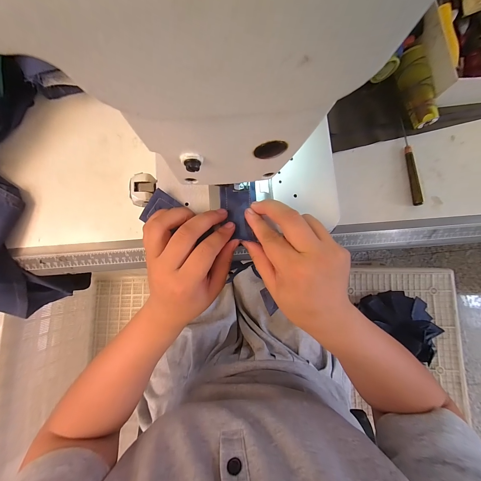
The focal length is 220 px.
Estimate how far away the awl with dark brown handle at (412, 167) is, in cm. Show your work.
Endpoints: (403, 119), (418, 206)
Physical size ~ 13.7 cm
Apparent size = sqrt((418 - 403)**2 + (206 - 119)**2) = 88 px
Depth = focal length * physical size / apparent size = 220 * 13.7 / 88 = 34.2 cm
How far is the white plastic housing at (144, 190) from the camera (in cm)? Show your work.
Endpoints: (143, 172), (143, 207)
Physical size ~ 3.8 cm
Apparent size = 207 - 172 = 35 px
Depth = focal length * physical size / apparent size = 220 * 3.8 / 35 = 23.9 cm
